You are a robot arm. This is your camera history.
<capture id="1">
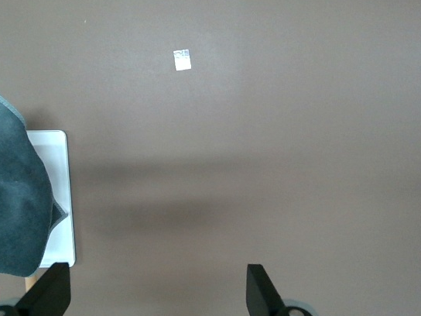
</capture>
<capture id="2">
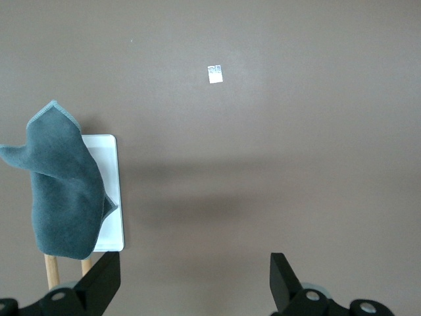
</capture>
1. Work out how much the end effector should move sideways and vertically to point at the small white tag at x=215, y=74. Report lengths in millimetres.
right by 15 mm, up by 194 mm
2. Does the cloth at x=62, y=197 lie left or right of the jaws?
left
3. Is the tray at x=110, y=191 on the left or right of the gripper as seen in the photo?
left
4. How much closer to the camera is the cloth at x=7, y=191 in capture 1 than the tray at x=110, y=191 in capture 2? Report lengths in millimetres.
154 mm
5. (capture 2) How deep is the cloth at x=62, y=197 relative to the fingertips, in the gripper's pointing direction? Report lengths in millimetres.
183 mm
